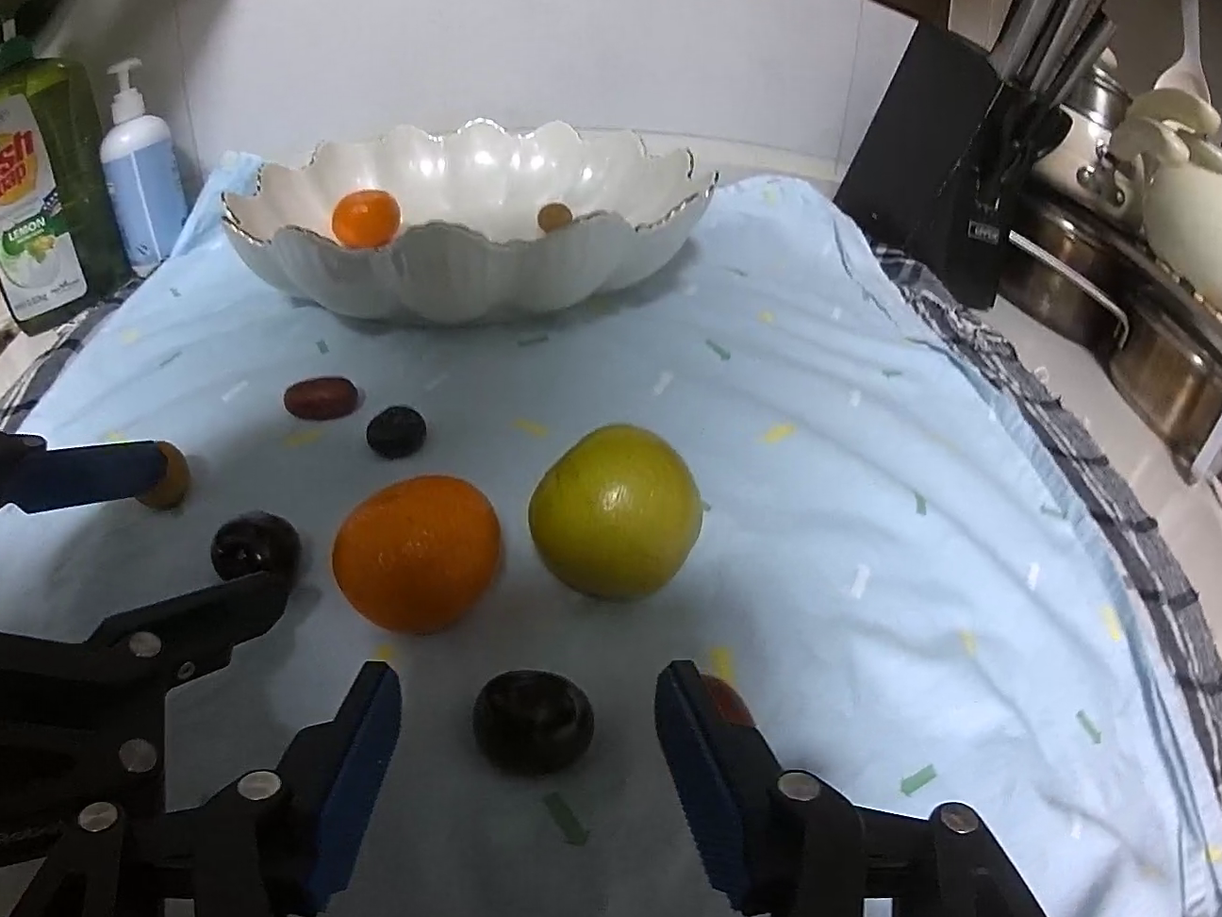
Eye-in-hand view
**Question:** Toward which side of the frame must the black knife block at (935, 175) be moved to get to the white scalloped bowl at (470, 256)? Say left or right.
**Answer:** left

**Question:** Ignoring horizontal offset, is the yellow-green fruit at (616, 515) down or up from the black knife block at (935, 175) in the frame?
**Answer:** down

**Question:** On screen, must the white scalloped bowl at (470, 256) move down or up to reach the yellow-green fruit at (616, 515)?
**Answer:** down

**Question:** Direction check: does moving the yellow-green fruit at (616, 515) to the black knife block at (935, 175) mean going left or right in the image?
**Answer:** right

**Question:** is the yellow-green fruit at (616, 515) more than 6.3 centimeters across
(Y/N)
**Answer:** N

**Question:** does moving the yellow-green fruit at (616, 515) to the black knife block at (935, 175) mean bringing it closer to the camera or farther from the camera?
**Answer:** farther

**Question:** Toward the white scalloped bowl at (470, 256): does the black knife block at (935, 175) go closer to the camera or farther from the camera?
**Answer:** closer

